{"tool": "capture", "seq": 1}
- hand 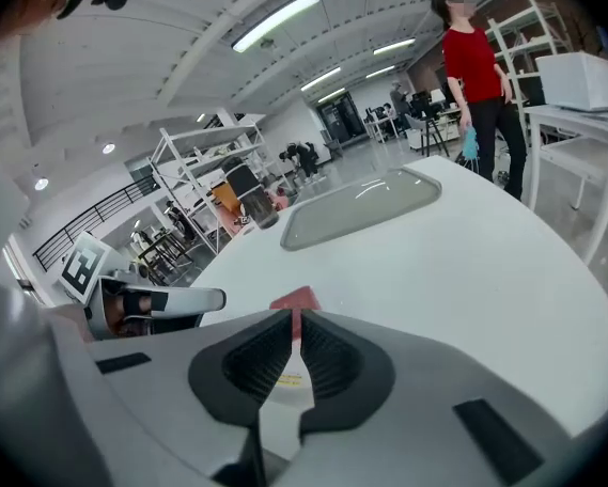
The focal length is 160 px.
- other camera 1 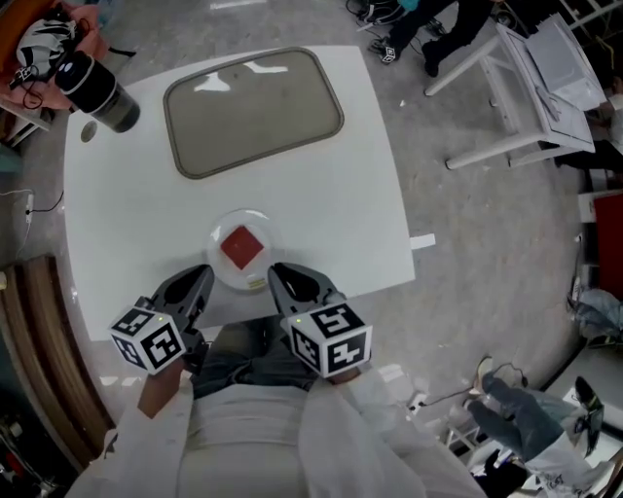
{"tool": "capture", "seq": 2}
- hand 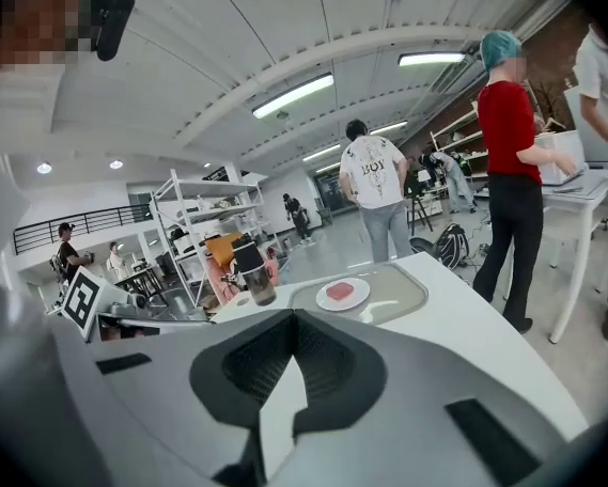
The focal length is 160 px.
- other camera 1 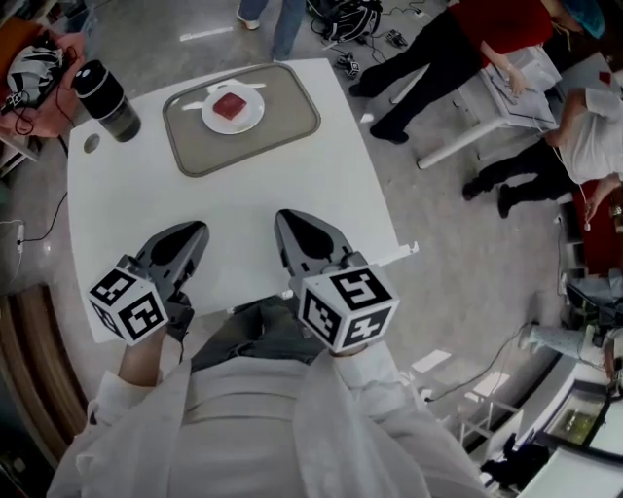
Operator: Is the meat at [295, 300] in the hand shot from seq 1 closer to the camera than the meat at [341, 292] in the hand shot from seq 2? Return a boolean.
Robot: true
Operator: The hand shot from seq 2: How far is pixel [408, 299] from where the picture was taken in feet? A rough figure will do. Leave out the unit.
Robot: 1
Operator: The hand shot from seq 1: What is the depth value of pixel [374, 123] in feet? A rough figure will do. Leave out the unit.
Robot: 14
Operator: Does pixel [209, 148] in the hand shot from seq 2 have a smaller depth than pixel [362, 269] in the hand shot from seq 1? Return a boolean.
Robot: false
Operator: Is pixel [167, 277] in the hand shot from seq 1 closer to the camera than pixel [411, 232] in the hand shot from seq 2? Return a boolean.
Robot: false
